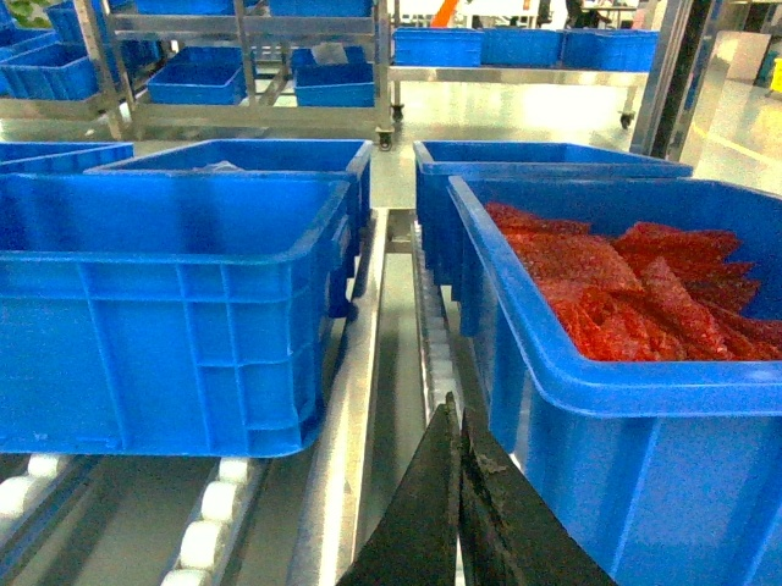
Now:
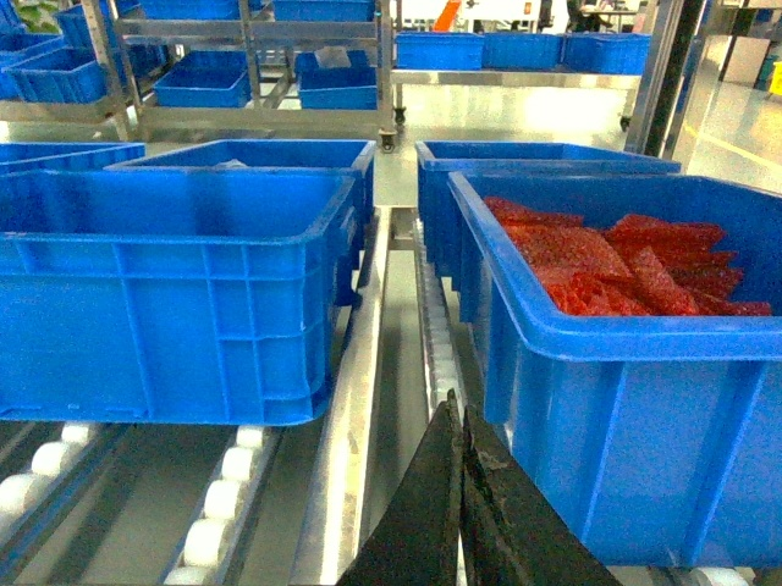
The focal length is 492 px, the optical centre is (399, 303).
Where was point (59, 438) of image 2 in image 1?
[25, 472]
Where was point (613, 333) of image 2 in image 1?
[640, 386]
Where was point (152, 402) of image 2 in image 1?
[125, 432]
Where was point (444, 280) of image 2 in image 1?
[443, 288]
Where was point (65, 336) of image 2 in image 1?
[29, 362]
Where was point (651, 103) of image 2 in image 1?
[659, 101]
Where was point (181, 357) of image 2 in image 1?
[157, 384]
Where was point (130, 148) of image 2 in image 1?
[117, 148]
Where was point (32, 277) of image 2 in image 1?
out of view
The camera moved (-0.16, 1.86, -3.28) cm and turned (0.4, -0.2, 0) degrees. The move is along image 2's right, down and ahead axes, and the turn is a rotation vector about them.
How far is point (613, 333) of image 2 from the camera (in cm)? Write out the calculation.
Same point in image 1: (640, 386)
Lens distortion: small
Without the rotation = (640, 386) rotated by (-0.4, 0.2, 0) degrees = (642, 390)
Shift in y = 390 − 333 = 57 px
Pixels from centre = 390 − 303 = 87 px
Depth = (focal length × move down − pixels from centre × move ahead) ÷ shift = (492 × 1.86 − 87 × (-3.28)) ÷ 57 = (915.12 − (-285.36)) ÷ 57 = 1200.48 ÷ 57 = 21.1 cm
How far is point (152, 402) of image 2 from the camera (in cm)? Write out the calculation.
Same point in image 1: (125, 432)
Lens distortion: small
Without the rotation = (125, 432) rotated by (-0.4, 0.2, 0) degrees = (127, 435)
Shift in y = 435 − 402 = 33 px
Pixels from centre = 435 − 303 = 132 px
Depth = (focal length × move down − pixels from centre × move ahead) ÷ shift = (492 × 1.86 − 132 × (-3.28)) ÷ 33 = (915.12 − (-432.96)) ÷ 33 = 1348.08 ÷ 33 = 40.9 cm
